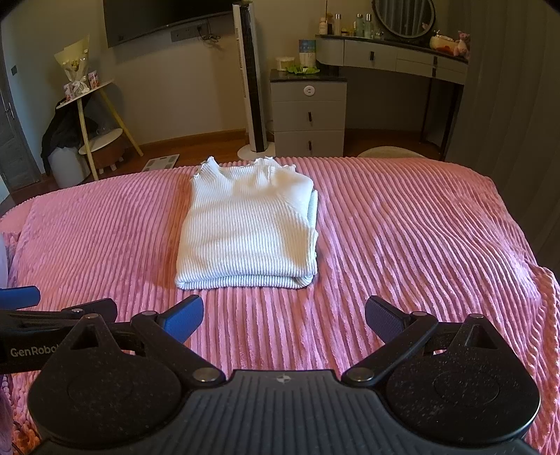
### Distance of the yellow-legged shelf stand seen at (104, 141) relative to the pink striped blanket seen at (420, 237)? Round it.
7 ft

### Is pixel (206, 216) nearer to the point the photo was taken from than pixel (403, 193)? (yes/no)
Yes

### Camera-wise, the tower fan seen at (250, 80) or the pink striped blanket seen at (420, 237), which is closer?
The pink striped blanket

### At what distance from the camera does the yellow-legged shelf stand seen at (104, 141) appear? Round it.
5 ft

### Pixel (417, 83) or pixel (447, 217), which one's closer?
Pixel (447, 217)

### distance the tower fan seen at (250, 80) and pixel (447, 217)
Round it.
4 ft

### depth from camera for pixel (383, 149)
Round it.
5 ft

